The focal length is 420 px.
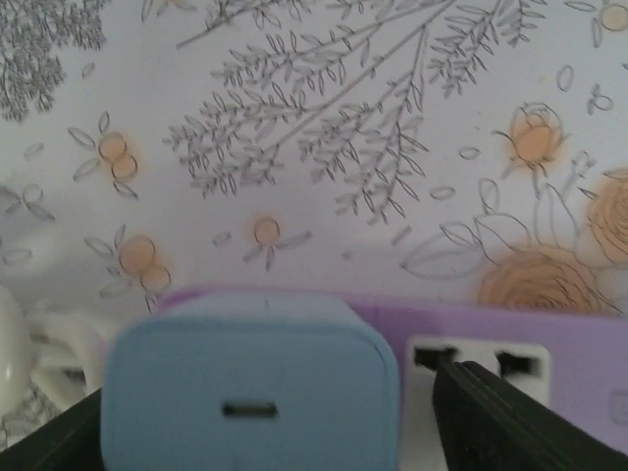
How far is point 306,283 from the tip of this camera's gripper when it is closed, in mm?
43

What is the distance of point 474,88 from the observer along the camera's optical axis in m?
0.138

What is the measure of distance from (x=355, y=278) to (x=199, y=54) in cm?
9.0

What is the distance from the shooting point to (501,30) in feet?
0.457

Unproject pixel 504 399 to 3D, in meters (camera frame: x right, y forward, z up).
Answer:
(0.033, 0.074, -0.029)

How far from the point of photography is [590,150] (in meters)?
0.136

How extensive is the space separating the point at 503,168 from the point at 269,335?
0.107 meters

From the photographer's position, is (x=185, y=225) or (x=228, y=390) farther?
(x=185, y=225)

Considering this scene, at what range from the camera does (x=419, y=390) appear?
0.325 feet

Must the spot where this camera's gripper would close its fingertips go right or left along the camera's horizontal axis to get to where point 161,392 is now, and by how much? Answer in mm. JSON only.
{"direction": "left", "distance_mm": 20}

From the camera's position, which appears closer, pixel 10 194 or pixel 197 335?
pixel 197 335

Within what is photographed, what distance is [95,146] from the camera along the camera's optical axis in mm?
137

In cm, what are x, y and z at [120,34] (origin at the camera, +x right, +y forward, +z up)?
(-6.6, 14.1, 6.8)

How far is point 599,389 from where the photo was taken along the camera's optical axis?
0.098m

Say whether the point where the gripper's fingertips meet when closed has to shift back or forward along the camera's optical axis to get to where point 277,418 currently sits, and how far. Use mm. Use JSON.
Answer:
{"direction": "back", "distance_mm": 36}

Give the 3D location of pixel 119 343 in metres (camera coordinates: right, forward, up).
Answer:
(-0.028, 0.060, -0.016)

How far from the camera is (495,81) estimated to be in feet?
0.452

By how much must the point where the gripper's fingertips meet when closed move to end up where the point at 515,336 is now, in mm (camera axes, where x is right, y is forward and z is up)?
(49, 6, 11)

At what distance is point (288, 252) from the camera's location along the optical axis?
5.28 inches

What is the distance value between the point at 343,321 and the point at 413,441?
0.054m

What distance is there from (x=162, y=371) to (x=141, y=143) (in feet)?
0.324

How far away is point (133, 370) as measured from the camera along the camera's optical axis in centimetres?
6.0

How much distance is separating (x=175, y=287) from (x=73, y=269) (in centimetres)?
3.5

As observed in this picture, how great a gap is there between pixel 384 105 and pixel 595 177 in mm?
70

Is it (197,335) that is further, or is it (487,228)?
(487,228)
